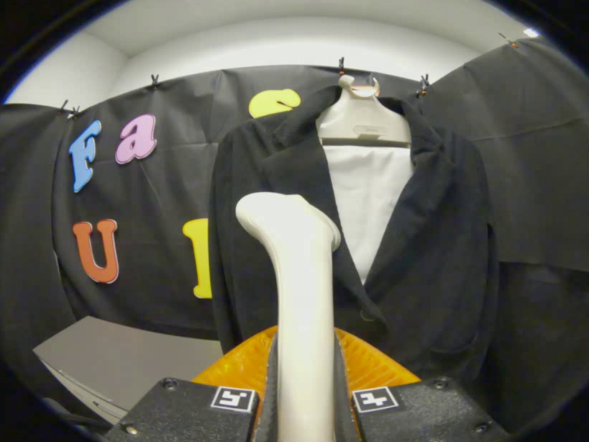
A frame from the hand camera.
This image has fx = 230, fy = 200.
The white panel seen at (367, 197) is how far from the camera?
A: 10.5 inches B: 4.3 inches C: 6.7 inches D: 2.7 inches
-> A
Taking 14 inches as the threshold, is the black jacket seen at (440, 248) beyond it from the camera?
A: Yes B: No
-> B
Find the distance between the point at (165, 209) and the camera.
A: 27.4 inches B: 60.8 inches C: 40.8 inches D: 90.7 inches
-> A
More than 50 inches between the camera and the point at (203, 240)?
A: Yes B: No
-> B
